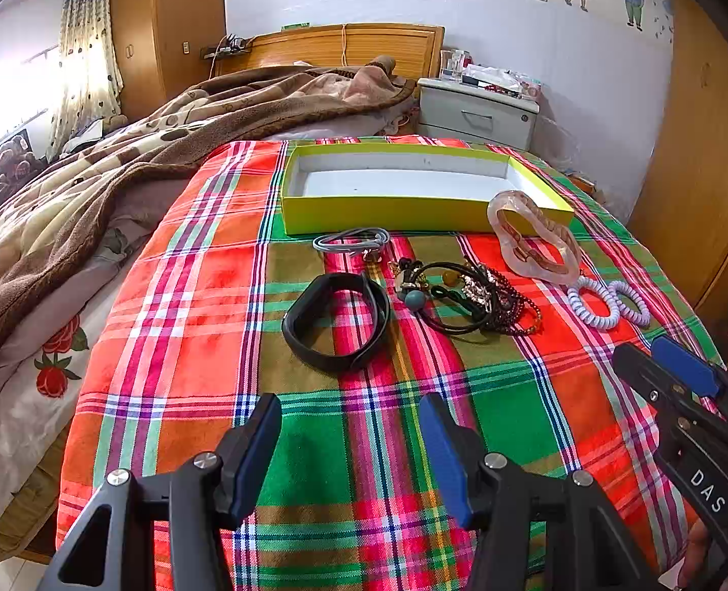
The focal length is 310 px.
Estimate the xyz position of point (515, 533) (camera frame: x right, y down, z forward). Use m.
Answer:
(0.034, 0.050, 0.047)

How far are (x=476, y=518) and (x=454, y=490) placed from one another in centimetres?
1.3

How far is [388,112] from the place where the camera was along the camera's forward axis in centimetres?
83.0

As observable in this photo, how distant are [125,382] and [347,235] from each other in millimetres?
191

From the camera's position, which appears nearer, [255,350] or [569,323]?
[255,350]

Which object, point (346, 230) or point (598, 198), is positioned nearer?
point (346, 230)

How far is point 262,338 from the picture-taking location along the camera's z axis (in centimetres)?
17.1

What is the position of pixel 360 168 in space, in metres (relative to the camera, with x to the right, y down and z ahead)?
(-0.002, -0.153, 0.355)

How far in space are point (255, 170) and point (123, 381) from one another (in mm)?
295

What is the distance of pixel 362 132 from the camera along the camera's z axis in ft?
2.421

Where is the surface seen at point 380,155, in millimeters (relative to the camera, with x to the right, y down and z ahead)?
(21, -169, 349)

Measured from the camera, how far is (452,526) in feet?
0.334

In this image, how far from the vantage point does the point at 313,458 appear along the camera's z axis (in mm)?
122

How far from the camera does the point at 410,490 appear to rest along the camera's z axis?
114 mm

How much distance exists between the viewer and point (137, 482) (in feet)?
0.190

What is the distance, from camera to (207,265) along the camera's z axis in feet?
0.698

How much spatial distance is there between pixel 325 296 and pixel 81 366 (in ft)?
1.232

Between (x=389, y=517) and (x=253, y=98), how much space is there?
1214mm

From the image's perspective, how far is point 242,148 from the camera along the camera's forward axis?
411 millimetres

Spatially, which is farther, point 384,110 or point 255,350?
point 384,110

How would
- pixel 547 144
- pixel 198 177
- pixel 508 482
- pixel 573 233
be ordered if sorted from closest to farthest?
pixel 508 482
pixel 573 233
pixel 198 177
pixel 547 144

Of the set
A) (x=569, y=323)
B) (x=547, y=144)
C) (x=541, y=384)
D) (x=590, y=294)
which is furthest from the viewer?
(x=547, y=144)

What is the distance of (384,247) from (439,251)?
4.6 centimetres
